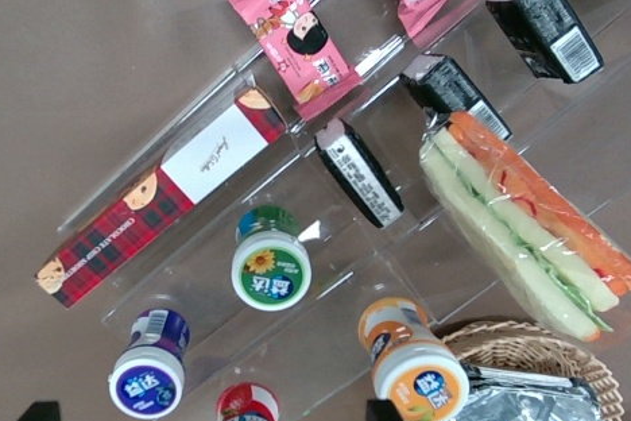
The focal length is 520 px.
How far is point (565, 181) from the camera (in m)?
0.502
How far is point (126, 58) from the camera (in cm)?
47.4
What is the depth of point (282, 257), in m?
0.352
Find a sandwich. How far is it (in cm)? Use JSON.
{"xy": [564, 271], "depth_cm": 28.3}
